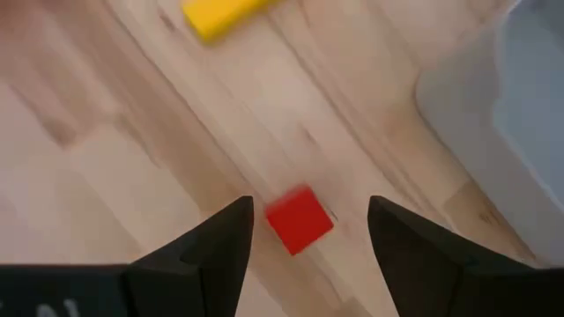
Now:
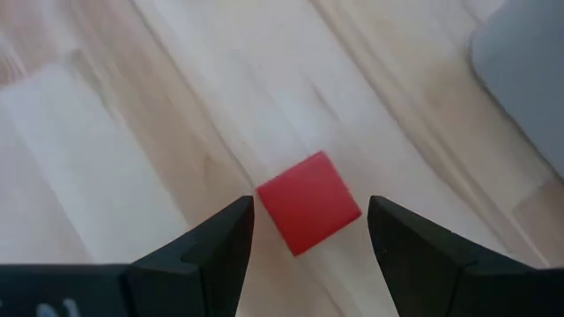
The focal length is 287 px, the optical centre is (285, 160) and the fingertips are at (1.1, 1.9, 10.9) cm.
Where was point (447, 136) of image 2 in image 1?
[400, 159]
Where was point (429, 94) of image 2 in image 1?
[386, 127]
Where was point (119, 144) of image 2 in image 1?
[162, 182]
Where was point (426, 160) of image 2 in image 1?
[386, 178]
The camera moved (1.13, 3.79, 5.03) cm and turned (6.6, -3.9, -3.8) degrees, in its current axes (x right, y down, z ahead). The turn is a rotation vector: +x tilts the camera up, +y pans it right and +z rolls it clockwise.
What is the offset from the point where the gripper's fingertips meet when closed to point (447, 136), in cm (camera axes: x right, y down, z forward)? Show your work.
Same point in image 1: (400, 159)
Lens distortion: small
Without the rotation = (400, 159) rotated by (-6.6, 3.9, 3.8) degrees = (423, 201)
Shift in y = 201 - 136 = 65 px
Pixels from centre = 201 - 160 = 41 px
Depth = (focal length × move down - pixels from centre × move ahead) / shift = (287 × 3.79 - 41 × 5.03) / 65 = (1087.73 - 206.23) / 65 = 881.5 / 65 = 13.6 cm
Right of the camera = (x - centre x) × depth / focal length = (447 - 285) × 13.6 / 287 = 7.7 cm
Down from the camera = (y - centre y) × depth / focal length = (136 - 160) × 13.6 / 287 = -1.1 cm
Offset = (right, down, depth) - fingertips = (7.7, -1.1, 13.6) - (1.1, 1.9, 10.9) = (6.6, -3.0, 2.7) cm
Between the fingers? no
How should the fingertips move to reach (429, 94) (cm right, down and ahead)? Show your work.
Same point in image 1: (386, 127)
Lens distortion: small
Without the rotation = (386, 127) rotated by (-6.6, 3.9, 3.8) degrees = (409, 167)
Shift in y = 167 - 94 = 73 px
Pixels from centre = 167 - 160 = 7 px
Depth = (focal length × move down - pixels from centre × move ahead) / shift = (287 × 3.79 - 7 × 5.03) / 73 = (1087.73 - 35.21) / 73 = 1052.52 / 73 = 14.4 cm
Right of the camera = (x - centre x) × depth / focal length = (429 - 285) × 14.4 / 287 = 7.2 cm
Down from the camera = (y - centre y) × depth / focal length = (94 - 160) × 14.4 / 287 = -3.3 cm
Offset = (right, down, depth) - fingertips = (7.2, -3.3, 14.4) - (1.1, 1.9, 10.9) = (6.1, -5.2, 3.5) cm
Between the fingers? no
